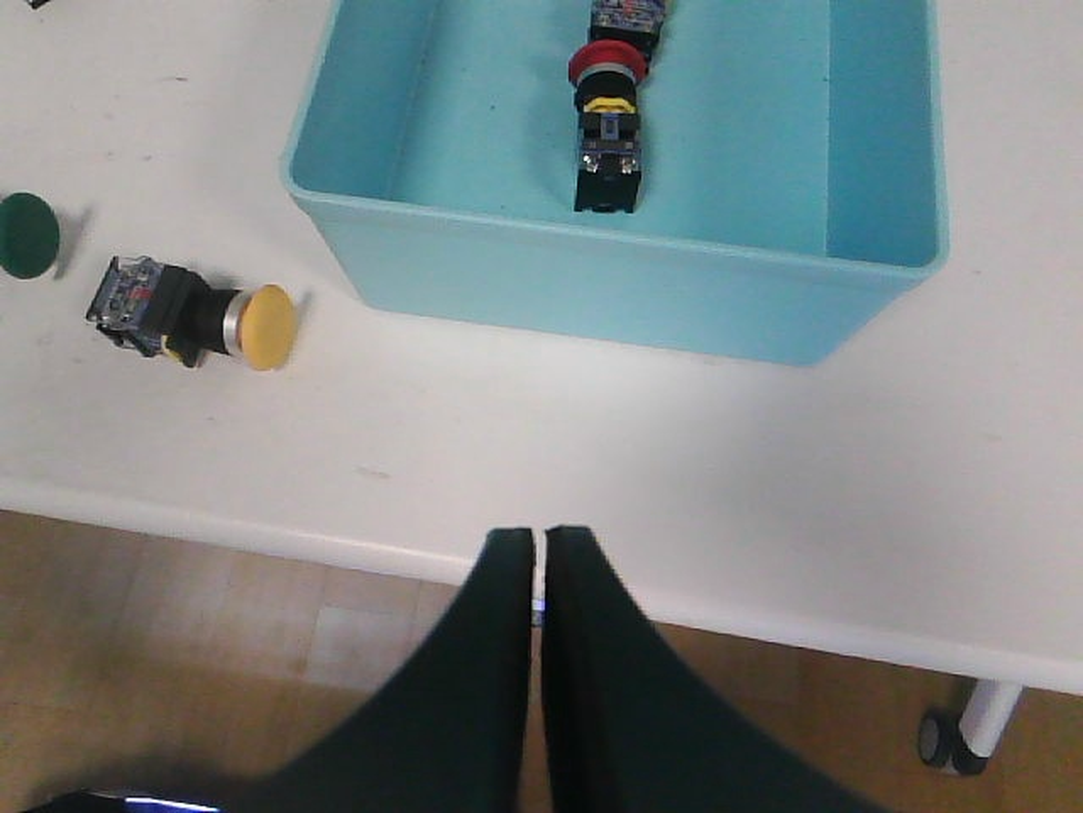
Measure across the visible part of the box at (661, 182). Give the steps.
True size ≈ 23.3 cm
Edges: (285, 182), (941, 182)
Size in pixels = 941 − 285 = 656 px
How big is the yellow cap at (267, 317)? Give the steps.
True size ≈ 3.6 cm
Edges: (267, 285), (267, 368)
Size in pixels = 368 − 285 = 83 px
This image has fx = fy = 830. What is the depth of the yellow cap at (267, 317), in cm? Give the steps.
Depth = focal length × true size ÷ size in pixels = 830 × 3.6 ÷ 83 = 36.0 cm
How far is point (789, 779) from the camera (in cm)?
6.0
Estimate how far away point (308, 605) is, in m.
1.081
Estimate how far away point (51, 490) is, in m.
0.355
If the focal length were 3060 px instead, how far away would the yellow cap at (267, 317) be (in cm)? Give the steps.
Depth = focal length × true size ÷ size in pixels = 3060 × 3.6 ÷ 83 = 132.7 cm
